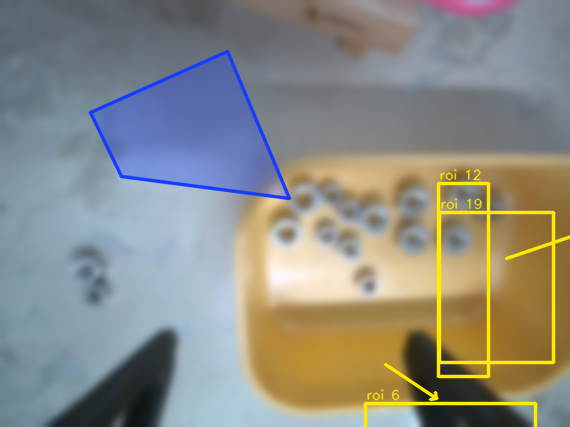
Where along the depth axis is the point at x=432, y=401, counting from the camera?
Roughly 0.079 m.
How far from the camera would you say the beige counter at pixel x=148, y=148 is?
It's about 0.181 m away.
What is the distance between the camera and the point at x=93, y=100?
Maybe 0.172 m.
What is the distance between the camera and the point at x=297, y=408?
Close to 0.180 m.
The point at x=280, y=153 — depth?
I'd say 0.186 m.
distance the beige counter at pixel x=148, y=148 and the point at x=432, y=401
Just about 0.210 m.
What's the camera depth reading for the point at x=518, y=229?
The depth is 0.196 m.
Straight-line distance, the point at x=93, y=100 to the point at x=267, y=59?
Just about 0.126 m.
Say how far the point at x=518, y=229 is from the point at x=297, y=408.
Looks like 0.227 m.
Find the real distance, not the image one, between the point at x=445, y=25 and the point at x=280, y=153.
Close to 0.151 m.
